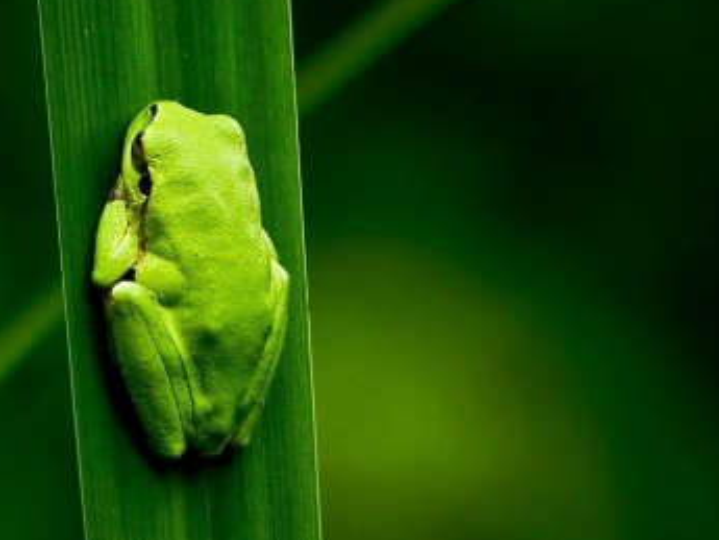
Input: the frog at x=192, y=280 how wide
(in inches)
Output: 0.6 inches
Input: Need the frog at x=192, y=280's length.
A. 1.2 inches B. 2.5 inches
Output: A
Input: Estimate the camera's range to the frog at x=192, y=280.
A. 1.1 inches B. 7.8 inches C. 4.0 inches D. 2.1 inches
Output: C
